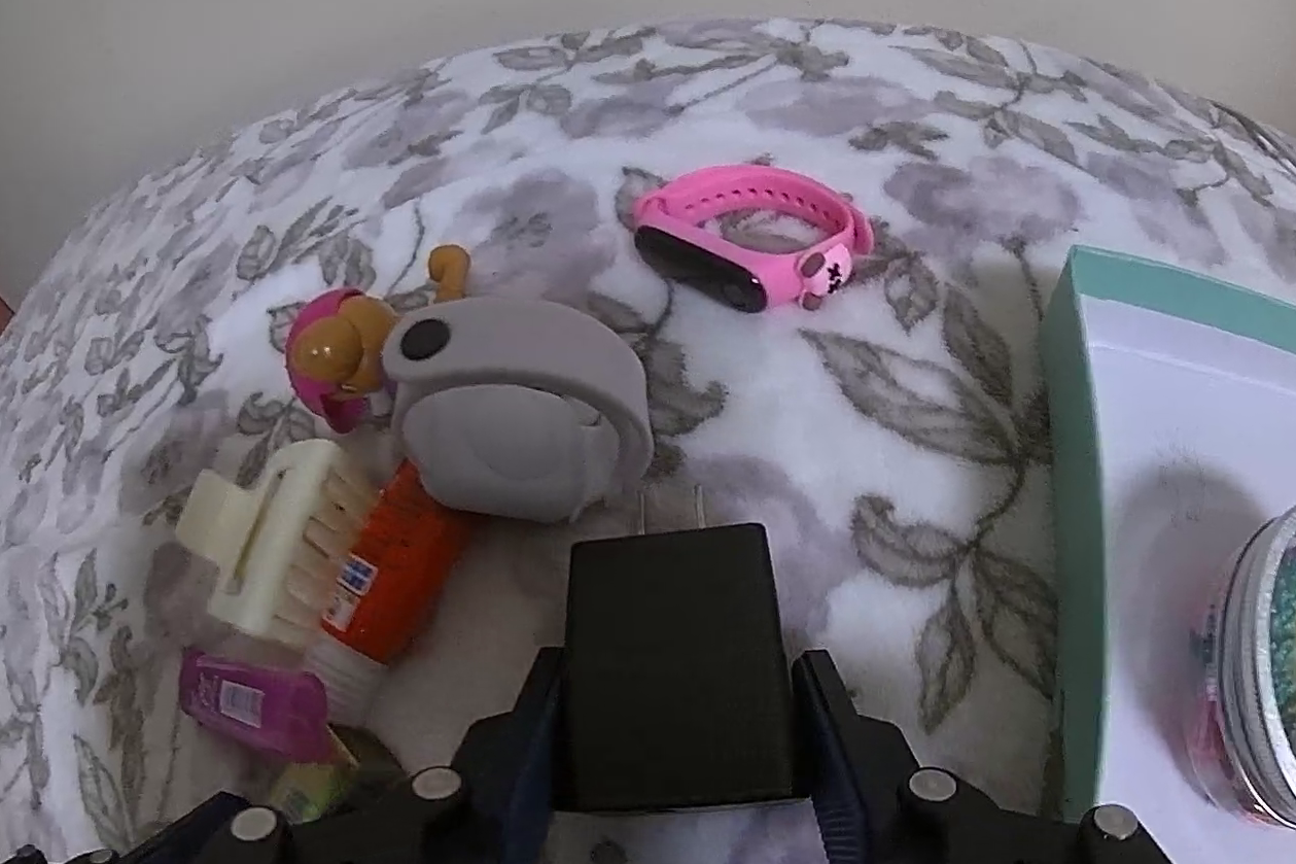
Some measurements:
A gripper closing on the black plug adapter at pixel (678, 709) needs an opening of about 0.037 meters.
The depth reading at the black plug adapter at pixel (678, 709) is 0.098 meters.
